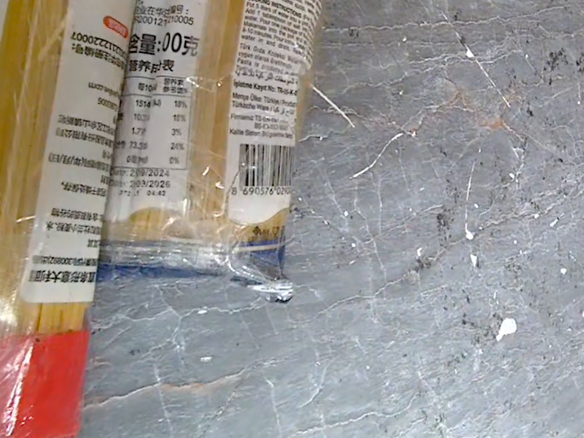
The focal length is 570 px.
Q: Estimate how far from the lens the surface at [340, 383] is.
A: 284mm.
Q: Tell me if the surface at [187, 205] is beyond 400mm from the camera.
A: No.
Q: Which of the surface at [30, 54] and the surface at [370, 191] is the camera farther from?
A: The surface at [370, 191].
